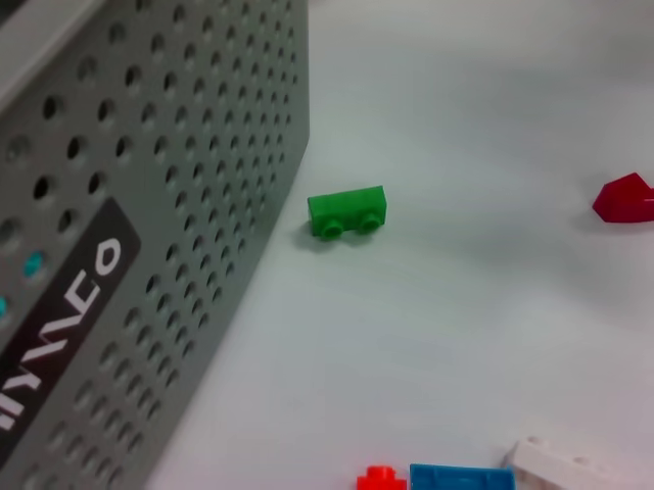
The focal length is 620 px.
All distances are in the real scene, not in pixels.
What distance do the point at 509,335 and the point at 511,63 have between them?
15.0 cm

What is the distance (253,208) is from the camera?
217 millimetres

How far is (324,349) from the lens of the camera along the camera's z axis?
0.235 meters

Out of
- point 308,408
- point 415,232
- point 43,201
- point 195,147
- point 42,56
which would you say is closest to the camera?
point 42,56

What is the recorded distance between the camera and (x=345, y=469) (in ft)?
0.693

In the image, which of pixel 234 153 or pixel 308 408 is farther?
pixel 308 408

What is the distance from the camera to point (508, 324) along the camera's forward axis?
238 millimetres

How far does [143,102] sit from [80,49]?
0.024 metres

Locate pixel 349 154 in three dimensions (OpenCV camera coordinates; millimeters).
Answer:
(14, -44, 286)

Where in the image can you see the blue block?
(460, 478)

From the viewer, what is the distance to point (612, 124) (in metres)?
0.290

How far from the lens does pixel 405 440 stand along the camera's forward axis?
21.6cm

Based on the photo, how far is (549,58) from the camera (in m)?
0.315

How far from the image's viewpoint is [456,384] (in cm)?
22.6

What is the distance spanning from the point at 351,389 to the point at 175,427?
0.063 metres

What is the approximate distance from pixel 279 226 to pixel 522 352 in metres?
0.110

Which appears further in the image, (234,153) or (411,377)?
(411,377)

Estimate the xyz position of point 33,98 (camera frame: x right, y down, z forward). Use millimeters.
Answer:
(-46, -24, 101)
